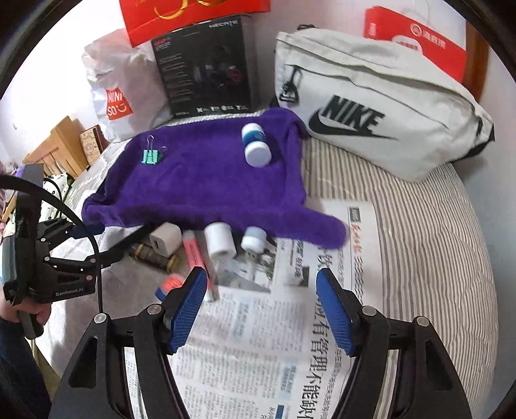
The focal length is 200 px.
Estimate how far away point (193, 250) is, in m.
0.207
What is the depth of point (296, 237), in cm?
20.9
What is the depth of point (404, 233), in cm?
20.5
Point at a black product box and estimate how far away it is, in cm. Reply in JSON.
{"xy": [206, 61], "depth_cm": 30.0}
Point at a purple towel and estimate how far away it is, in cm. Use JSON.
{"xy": [203, 182], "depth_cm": 27.5}
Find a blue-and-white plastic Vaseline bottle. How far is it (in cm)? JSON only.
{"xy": [258, 156], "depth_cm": 26.7}
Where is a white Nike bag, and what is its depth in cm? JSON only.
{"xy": [379, 101], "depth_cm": 20.3}
